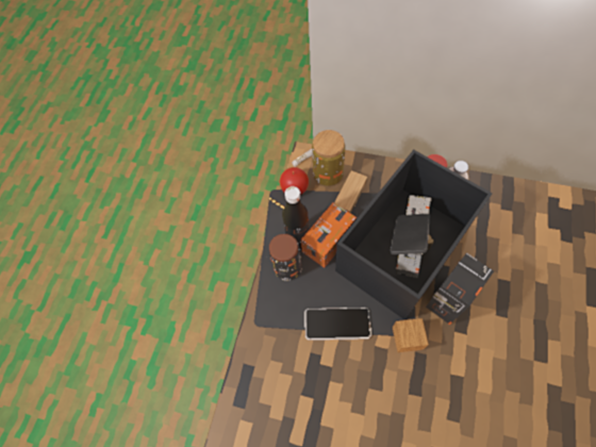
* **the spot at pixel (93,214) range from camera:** 207.8 centimetres
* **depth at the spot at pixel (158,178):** 214.9 centimetres
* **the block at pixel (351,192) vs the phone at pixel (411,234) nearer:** the phone
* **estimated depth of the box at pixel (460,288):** 88.4 centimetres
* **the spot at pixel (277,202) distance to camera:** 117.4 centimetres
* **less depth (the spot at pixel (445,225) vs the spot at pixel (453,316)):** the spot at pixel (453,316)
